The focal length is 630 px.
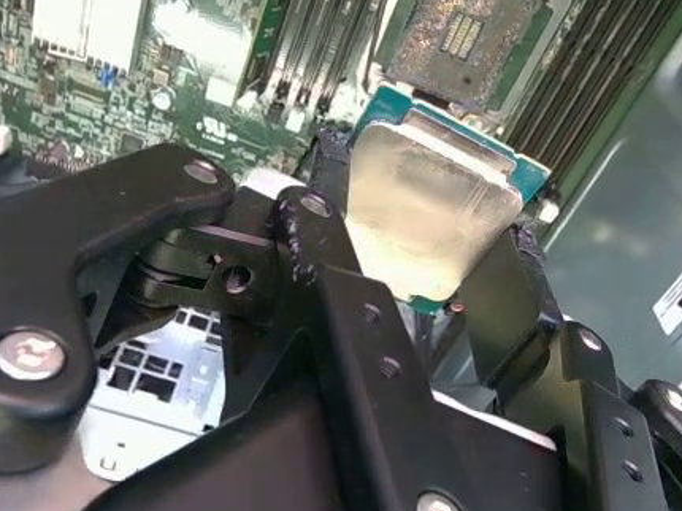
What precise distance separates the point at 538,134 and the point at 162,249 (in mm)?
246

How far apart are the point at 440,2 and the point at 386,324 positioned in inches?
8.78

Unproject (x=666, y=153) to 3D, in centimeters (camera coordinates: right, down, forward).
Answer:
(13.9, -4.4, 26.0)

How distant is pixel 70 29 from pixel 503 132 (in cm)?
20.6

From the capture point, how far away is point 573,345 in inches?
4.48

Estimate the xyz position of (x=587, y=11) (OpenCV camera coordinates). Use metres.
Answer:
(0.109, -0.107, 0.270)

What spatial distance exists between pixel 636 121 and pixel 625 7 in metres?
0.053

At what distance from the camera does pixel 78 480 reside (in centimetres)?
6.4

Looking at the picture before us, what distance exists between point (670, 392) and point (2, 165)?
33.2 cm

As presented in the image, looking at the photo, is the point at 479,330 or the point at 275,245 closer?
the point at 275,245

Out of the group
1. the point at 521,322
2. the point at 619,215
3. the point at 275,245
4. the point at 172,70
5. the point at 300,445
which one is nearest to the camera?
the point at 300,445

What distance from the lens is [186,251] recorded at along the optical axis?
0.101m

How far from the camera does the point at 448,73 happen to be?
289 mm

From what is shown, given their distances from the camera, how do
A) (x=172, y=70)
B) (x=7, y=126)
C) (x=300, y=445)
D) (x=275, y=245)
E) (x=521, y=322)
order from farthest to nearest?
(x=7, y=126) > (x=172, y=70) > (x=521, y=322) > (x=275, y=245) > (x=300, y=445)

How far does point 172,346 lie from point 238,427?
0.980ft

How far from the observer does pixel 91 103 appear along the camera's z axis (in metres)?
0.314

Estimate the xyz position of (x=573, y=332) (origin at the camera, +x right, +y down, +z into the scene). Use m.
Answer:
(0.044, 0.015, 0.118)

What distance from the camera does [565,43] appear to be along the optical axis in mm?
278

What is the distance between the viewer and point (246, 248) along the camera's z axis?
10.4 cm

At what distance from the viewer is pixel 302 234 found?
4.02 inches

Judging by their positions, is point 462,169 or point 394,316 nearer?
point 394,316

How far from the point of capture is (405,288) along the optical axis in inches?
6.30

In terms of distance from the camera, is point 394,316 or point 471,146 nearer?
point 394,316
